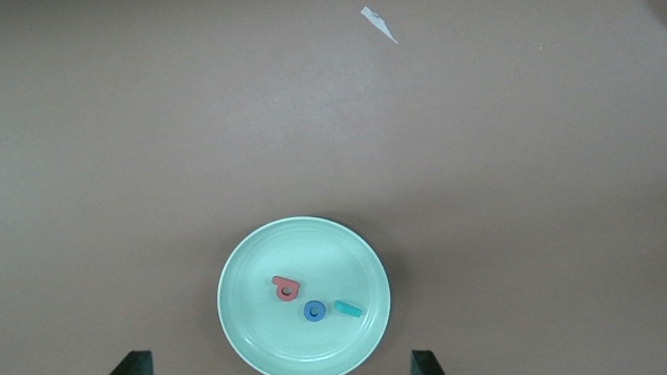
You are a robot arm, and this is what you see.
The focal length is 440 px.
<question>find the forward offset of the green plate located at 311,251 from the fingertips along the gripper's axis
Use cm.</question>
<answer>34.8 centimetres.</answer>
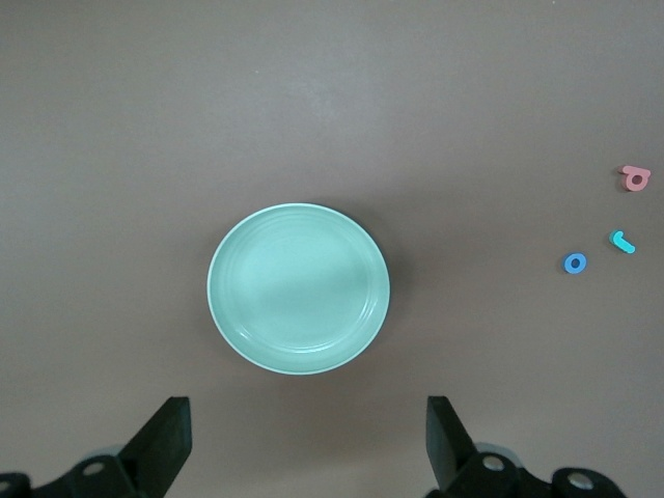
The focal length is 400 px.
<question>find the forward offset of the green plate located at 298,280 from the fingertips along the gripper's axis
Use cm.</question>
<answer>29.5 centimetres.</answer>
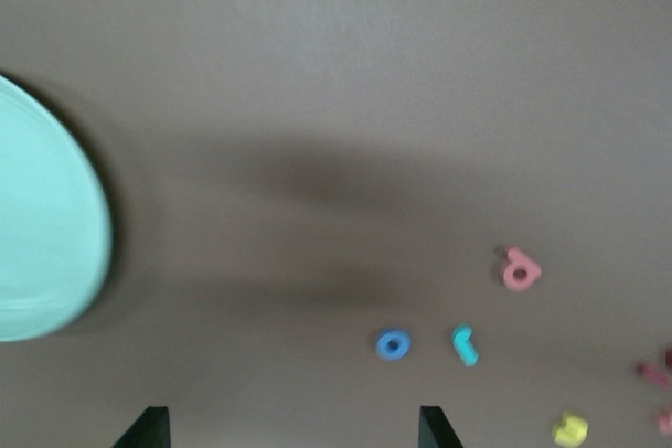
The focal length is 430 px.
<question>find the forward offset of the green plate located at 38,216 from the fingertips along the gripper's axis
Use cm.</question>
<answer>14.7 centimetres.</answer>
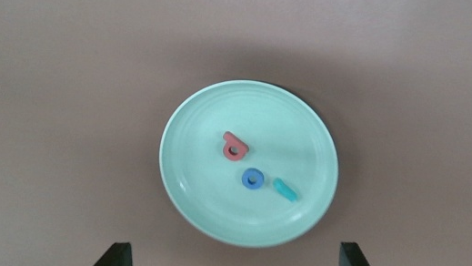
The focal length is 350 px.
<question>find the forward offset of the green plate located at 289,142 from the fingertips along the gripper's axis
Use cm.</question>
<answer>23.3 centimetres.</answer>
